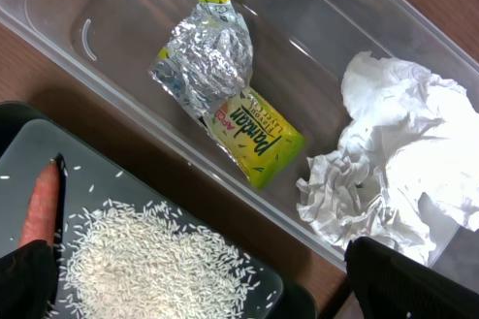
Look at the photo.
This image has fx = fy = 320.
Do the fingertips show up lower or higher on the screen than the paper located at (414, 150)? Lower
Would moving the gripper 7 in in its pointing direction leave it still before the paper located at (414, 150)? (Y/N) N
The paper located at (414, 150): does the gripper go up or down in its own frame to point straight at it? Down
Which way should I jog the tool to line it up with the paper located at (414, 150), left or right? Right
